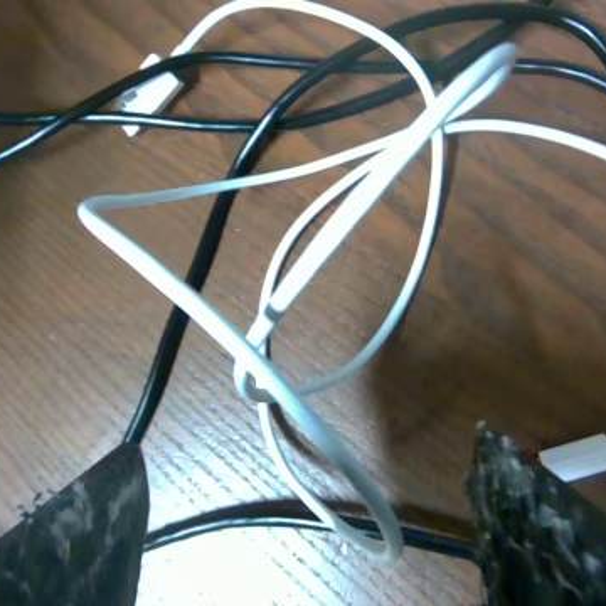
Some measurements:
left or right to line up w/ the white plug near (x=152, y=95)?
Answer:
Looks like left.
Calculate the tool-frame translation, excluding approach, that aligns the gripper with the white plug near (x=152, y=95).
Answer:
Shift 5.0 cm left and 5.8 cm up.
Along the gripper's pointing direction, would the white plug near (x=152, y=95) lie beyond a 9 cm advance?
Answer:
Yes.
